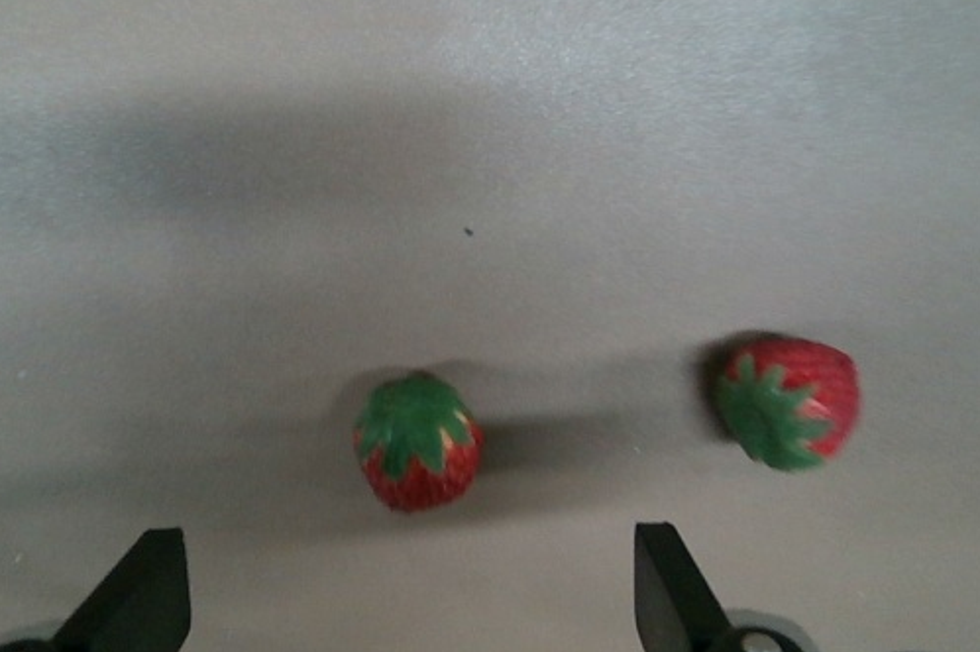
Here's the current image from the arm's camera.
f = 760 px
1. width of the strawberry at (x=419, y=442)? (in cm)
Around 2.8 cm
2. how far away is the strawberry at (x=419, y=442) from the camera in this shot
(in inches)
Around 6.9 in
